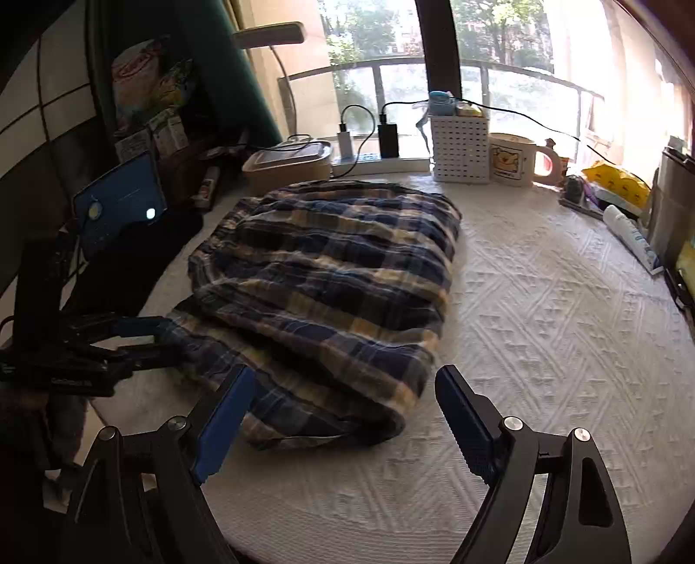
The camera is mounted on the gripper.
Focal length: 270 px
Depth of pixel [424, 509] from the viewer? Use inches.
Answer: It's roughly 4.0 in from the lens.
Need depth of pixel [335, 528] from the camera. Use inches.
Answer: Pixel [335, 528] sits about 4.0 in away.
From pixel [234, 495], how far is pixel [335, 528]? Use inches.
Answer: It's about 2.5 in.
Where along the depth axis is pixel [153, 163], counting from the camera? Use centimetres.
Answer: That's 41.2 cm.
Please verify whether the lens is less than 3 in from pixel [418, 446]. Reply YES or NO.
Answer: NO.
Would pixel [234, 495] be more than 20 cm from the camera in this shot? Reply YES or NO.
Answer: NO.
